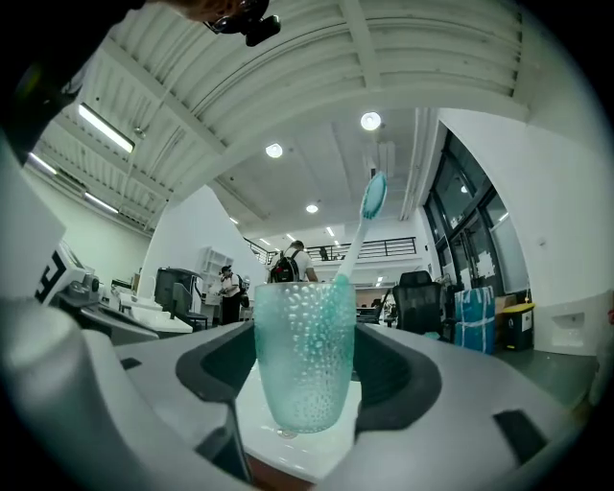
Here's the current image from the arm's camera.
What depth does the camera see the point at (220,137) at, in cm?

It's roughly 136.3 centimetres from the lens.

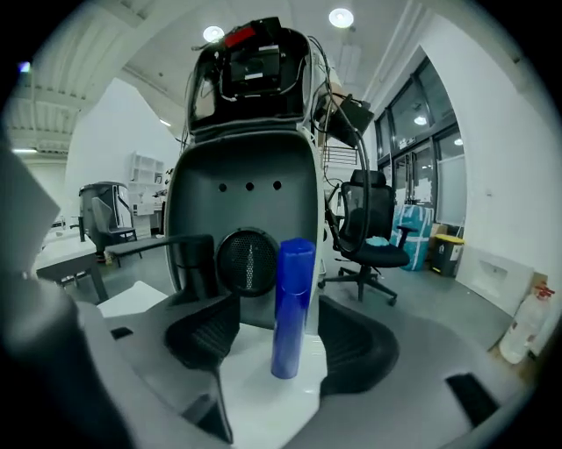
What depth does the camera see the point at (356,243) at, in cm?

It's roughly 95.0 centimetres from the lens.

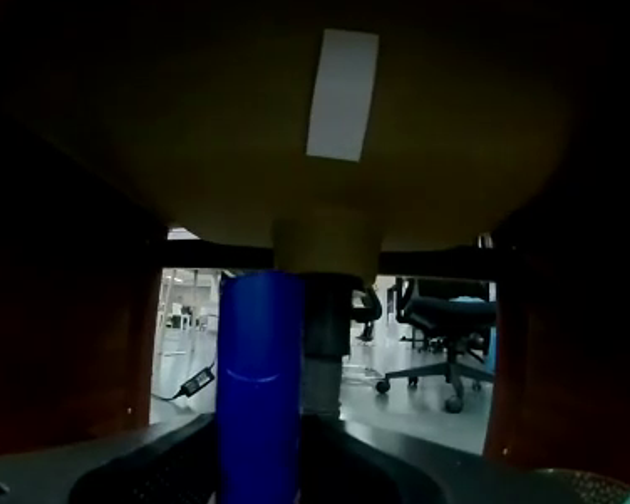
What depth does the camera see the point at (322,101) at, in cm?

It's roughly 10.0 centimetres from the lens.

